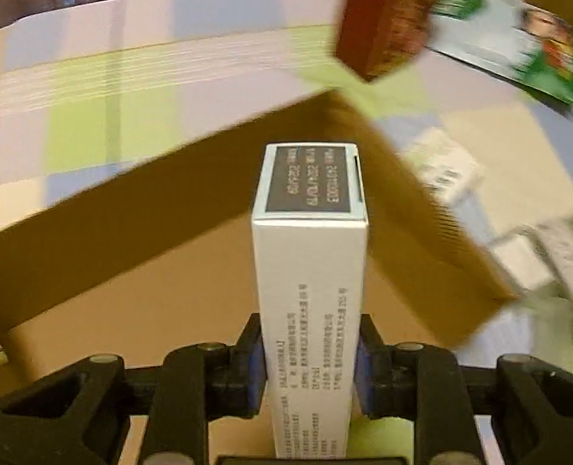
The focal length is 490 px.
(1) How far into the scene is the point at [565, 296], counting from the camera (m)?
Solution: 0.409 m
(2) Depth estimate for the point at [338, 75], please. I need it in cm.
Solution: 54.9 cm
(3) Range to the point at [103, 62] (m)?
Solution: 0.528 m
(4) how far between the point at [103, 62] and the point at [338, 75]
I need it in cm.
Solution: 28.1 cm
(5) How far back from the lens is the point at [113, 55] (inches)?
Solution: 21.0 in
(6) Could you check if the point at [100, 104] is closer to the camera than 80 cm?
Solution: yes
